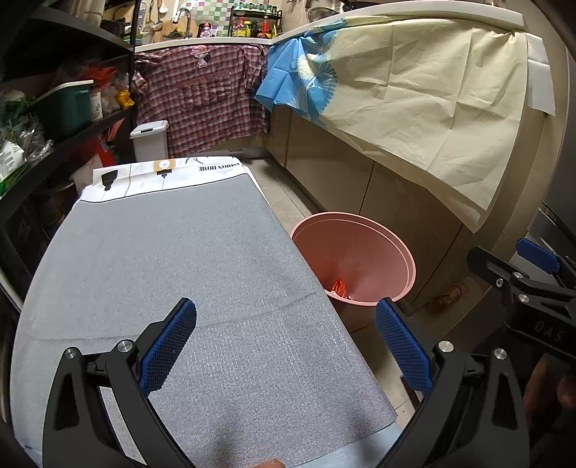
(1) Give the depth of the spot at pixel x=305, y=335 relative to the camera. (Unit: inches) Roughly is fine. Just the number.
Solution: 9
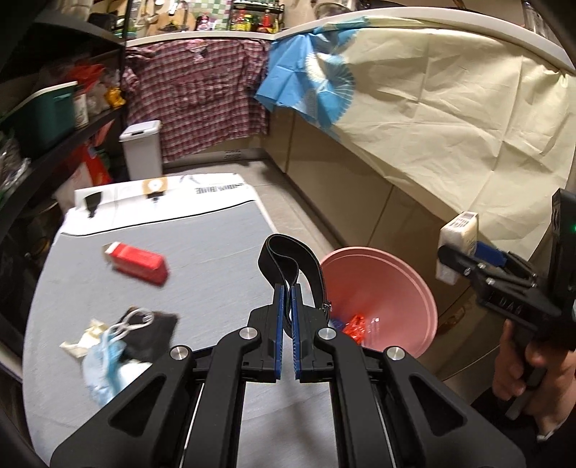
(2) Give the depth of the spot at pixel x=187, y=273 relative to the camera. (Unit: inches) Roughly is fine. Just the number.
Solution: 11
